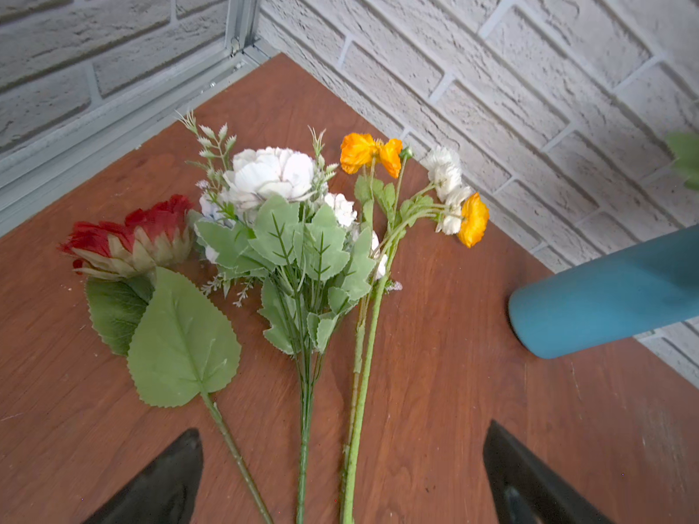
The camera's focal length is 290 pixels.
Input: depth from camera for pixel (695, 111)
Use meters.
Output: I'd say 0.368 meters.
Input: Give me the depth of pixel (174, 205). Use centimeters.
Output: It's 21.1 centimeters away.
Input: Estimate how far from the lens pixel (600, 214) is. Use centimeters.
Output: Maybe 48.1 centimeters.
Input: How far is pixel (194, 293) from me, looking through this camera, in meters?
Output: 0.209 meters from the camera.
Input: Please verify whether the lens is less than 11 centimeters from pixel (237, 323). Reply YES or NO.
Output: NO
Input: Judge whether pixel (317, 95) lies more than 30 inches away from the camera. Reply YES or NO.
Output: NO
